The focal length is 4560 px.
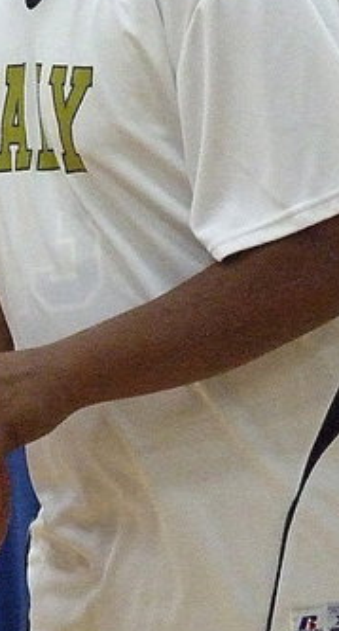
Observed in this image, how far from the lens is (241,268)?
141 inches

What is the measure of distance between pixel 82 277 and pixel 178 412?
0.47 feet

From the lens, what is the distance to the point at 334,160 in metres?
3.57

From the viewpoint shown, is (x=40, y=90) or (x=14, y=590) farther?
(x=14, y=590)

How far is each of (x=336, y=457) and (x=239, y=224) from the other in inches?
10.5

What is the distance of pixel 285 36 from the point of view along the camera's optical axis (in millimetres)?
3554

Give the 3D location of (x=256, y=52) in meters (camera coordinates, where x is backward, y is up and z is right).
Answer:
(-3.54, 0.20, 0.07)

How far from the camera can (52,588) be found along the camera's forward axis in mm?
3949

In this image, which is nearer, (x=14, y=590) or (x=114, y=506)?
(x=114, y=506)

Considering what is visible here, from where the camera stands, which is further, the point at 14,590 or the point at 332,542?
the point at 14,590

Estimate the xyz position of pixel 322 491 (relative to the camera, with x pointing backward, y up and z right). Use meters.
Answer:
(-3.72, -0.14, 0.13)

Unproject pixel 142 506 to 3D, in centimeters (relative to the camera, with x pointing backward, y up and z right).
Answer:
(-379, -16, -2)

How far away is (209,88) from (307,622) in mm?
466

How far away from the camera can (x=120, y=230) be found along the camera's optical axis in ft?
12.4

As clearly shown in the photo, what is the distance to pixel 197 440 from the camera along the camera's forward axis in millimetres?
3753

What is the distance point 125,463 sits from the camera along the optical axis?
12.5 feet

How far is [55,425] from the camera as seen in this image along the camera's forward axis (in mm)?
3567

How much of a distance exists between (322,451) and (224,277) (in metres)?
0.22

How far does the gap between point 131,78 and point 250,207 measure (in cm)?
20

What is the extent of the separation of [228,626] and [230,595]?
0.03 meters

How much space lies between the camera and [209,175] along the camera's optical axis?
3588 mm
